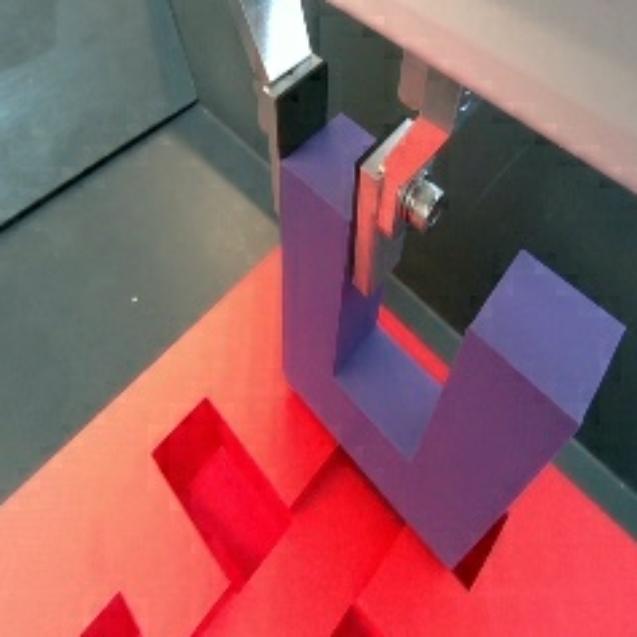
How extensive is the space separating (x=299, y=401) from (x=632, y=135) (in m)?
0.17

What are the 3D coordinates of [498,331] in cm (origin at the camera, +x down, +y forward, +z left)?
(0.3, 10.7, -4.6)

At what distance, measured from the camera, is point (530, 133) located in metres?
0.23

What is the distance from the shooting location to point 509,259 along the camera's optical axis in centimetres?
26.0

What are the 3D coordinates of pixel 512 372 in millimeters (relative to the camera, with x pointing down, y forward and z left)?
(10, 105, -48)

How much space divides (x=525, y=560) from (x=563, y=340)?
0.11 meters

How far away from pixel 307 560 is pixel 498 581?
0.08 m

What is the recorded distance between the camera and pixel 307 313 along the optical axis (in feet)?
0.54

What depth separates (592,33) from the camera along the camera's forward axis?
0.194 feet

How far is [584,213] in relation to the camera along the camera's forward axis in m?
0.23

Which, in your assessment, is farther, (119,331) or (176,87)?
(176,87)

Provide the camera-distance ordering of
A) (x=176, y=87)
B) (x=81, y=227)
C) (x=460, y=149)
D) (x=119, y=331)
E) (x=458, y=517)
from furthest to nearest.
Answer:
(x=176, y=87) → (x=81, y=227) → (x=119, y=331) → (x=460, y=149) → (x=458, y=517)

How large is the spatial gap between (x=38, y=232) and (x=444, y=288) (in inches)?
12.84

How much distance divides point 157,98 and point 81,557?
334 millimetres

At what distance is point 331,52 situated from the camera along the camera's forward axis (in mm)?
298

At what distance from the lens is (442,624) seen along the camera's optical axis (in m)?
0.17

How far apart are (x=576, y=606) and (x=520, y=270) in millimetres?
123

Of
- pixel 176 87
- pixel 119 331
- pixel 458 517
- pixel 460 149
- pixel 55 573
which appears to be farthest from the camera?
pixel 176 87

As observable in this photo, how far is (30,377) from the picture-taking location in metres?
0.28

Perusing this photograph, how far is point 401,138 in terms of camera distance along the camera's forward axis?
115mm

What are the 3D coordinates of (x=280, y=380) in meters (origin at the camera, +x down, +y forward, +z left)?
(0.024, 0.220, 0.020)

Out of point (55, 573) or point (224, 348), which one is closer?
point (55, 573)

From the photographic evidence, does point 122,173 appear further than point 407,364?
Yes
